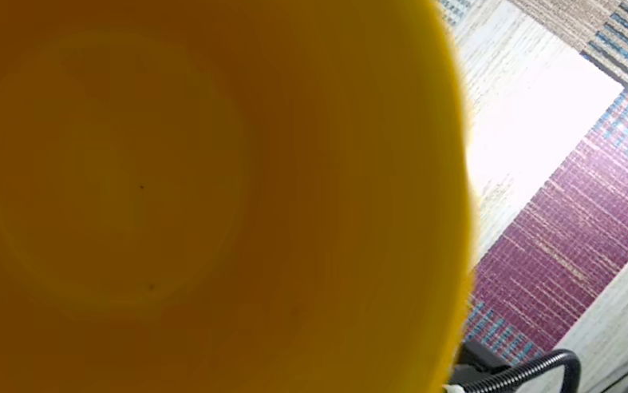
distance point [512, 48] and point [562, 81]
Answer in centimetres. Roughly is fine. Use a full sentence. In the real scene, point [512, 48] and point [562, 81] are separated by 7cm, point to point.
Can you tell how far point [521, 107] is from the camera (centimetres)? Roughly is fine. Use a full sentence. The range from the camera to point [521, 107] is 81cm.
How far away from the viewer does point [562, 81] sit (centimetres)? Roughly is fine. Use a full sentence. Point [562, 81] is at a depth of 82cm.
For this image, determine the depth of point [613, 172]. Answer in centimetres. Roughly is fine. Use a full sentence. The image puts point [613, 172] at a depth of 84cm.
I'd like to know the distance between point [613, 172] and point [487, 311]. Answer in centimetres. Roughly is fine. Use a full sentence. The vector from point [613, 172] to point [487, 311] has a length of 22cm.
